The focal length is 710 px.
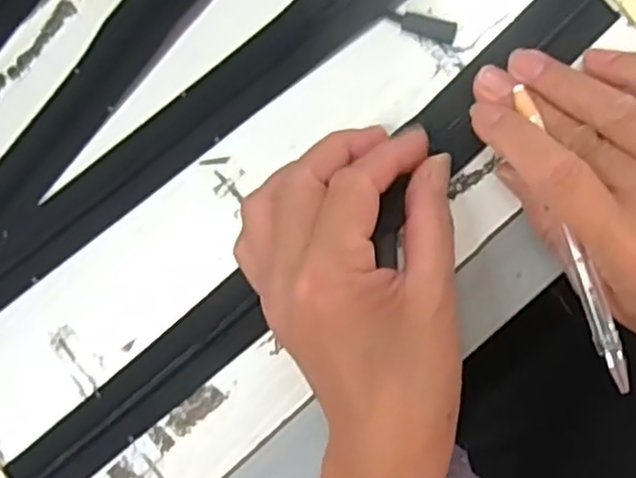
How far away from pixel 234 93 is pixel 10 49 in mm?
119

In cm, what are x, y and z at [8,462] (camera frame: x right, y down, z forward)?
(-14.9, 10.7, 36.0)

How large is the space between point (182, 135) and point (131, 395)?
125 mm

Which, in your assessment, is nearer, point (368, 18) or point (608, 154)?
point (608, 154)

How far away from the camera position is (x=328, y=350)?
262mm

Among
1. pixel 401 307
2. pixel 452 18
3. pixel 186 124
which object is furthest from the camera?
pixel 186 124

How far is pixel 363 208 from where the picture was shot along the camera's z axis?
26.6 cm

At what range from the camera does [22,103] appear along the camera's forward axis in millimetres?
357

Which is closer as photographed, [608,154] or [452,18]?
[608,154]

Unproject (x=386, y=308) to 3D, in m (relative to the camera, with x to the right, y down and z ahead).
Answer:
(0.026, 0.025, 0.260)

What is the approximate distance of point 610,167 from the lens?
0.264 meters

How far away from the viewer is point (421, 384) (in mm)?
261

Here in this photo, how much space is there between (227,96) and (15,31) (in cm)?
11.5

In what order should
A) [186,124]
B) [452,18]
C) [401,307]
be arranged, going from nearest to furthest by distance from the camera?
[401,307] < [452,18] < [186,124]

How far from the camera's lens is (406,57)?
31.0cm

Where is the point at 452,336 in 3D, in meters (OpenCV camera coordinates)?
(0.053, 0.037, 0.273)

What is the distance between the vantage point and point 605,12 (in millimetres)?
287

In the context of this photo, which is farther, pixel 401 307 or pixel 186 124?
pixel 186 124

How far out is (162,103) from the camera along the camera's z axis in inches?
13.33

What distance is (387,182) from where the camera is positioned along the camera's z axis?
0.911 ft

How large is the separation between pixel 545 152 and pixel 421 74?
7.6 centimetres

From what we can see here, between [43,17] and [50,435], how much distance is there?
0.666 ft

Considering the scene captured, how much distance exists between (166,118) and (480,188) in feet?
0.496
